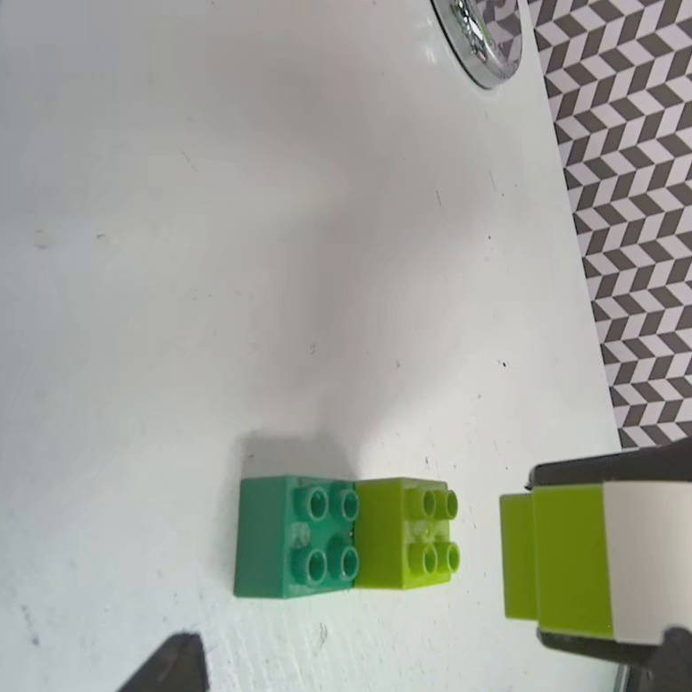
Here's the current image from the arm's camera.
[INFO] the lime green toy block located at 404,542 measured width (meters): 0.033
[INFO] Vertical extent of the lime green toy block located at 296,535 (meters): 0.023
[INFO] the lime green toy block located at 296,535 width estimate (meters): 0.037
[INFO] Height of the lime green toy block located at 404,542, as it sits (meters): 0.040
